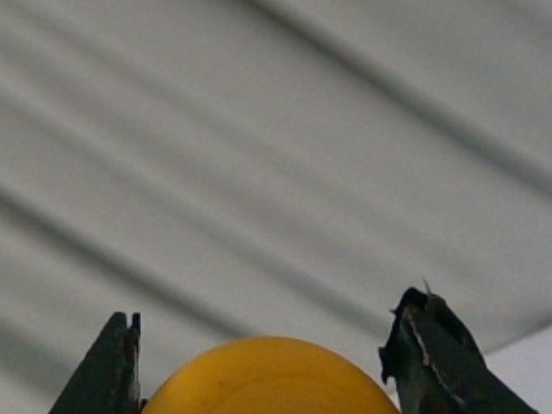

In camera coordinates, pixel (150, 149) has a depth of 57.4 centimeters.
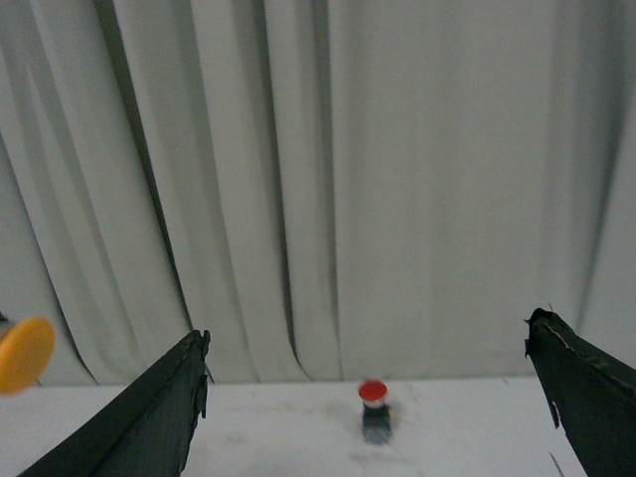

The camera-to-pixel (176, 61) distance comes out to 47.9 centimeters.
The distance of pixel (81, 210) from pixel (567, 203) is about 66.7 centimeters.
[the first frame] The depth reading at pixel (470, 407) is 8.2 centimeters.
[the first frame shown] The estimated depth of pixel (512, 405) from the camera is 8.2 centimeters.
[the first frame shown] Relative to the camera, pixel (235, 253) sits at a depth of 66.0 centimeters.
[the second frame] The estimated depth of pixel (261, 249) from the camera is 57.2 centimeters.
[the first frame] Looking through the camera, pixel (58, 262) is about 75.4 centimeters away.
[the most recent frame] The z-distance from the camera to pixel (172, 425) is 8.2 centimeters.
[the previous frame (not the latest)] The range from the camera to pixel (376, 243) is 60.8 centimeters.
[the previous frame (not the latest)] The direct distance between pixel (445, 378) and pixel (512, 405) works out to 0.7 centimeters.
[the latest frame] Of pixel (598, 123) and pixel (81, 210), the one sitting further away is pixel (81, 210).
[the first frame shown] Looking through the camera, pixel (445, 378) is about 8.7 centimeters away.
